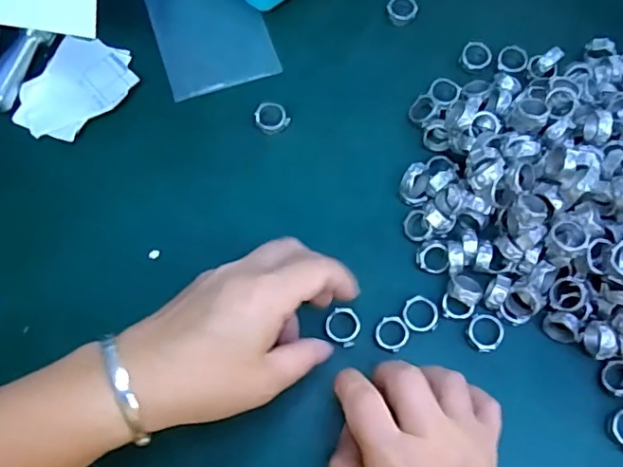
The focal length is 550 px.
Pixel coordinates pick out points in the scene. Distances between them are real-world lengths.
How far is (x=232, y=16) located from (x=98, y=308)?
0.767 ft

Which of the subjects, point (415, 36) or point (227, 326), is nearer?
point (227, 326)

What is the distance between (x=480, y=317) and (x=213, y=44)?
0.889 feet

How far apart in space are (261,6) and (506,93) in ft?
0.633

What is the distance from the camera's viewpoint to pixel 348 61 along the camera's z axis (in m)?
0.408

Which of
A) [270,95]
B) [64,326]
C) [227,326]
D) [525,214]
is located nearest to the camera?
[227,326]

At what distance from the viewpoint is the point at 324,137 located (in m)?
0.388

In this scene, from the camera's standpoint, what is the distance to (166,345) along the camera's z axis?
0.826 feet

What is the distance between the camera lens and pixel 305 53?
40.9 centimetres

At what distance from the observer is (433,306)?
13.41 inches

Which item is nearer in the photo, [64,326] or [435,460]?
[435,460]

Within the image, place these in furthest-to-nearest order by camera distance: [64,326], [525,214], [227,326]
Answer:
[64,326] → [525,214] → [227,326]

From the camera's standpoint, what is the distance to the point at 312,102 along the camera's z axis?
39.6 cm

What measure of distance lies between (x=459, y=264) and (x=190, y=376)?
18.0 centimetres

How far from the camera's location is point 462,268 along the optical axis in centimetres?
34.1

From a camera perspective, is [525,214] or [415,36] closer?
[525,214]

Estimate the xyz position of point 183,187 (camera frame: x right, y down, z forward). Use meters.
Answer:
(-0.086, -0.031, 0.380)

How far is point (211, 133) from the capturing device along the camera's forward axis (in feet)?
1.287

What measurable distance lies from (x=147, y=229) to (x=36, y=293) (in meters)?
0.079

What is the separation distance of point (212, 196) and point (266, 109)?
0.071m

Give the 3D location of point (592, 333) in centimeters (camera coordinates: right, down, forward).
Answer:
(17.2, 6.1, 32.5)

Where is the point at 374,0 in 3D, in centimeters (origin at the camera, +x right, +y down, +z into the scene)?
(4.8, -17.7, 42.5)

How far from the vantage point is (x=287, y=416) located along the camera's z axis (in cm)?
32.8
